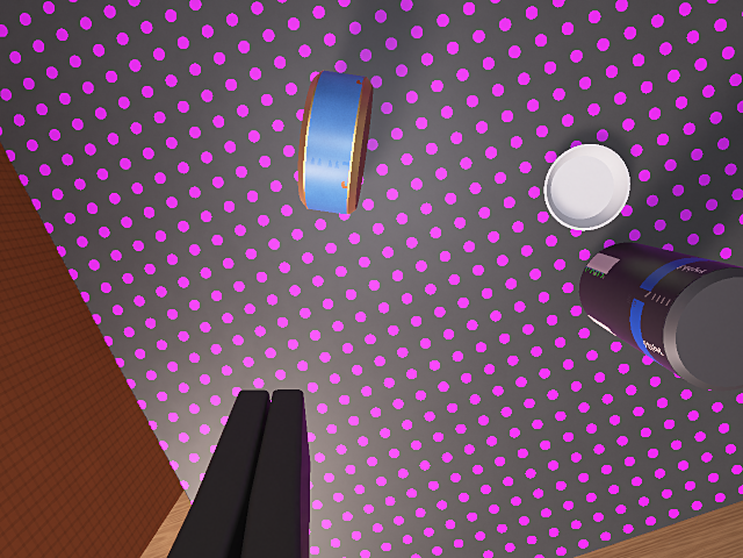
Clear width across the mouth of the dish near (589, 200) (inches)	2
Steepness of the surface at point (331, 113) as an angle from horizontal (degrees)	19
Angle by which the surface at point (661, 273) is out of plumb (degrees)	0
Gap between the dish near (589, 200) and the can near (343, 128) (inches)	5
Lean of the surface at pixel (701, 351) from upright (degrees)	90
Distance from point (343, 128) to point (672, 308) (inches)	8
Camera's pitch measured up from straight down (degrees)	11
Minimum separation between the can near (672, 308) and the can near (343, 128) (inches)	7
